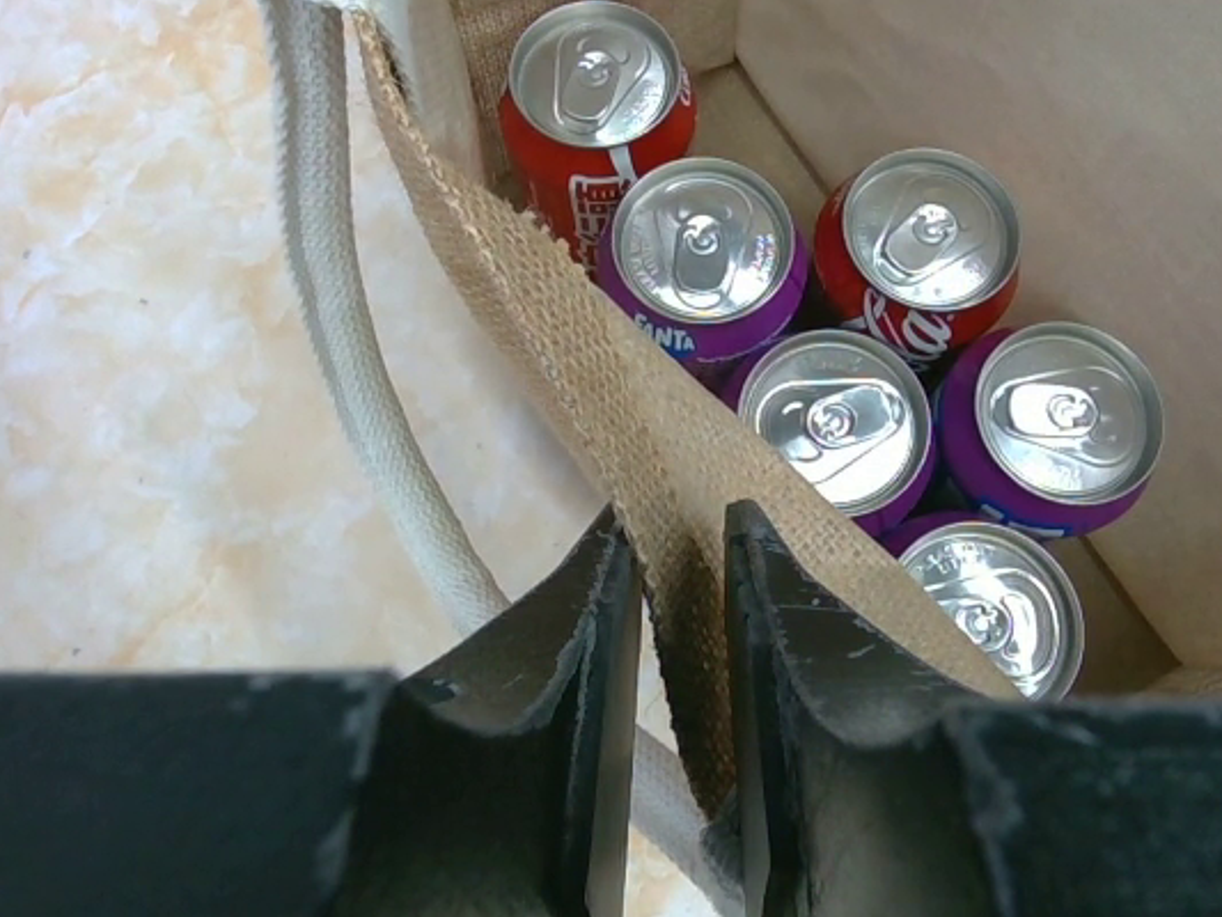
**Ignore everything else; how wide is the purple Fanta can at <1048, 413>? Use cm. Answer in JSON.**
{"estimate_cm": 6.3}

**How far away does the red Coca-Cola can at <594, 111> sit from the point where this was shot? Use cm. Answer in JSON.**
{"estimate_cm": 27.7}

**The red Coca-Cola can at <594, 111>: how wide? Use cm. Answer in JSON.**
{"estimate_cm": 5.5}

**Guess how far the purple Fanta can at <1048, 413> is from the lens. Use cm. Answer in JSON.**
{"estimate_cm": 25.3}

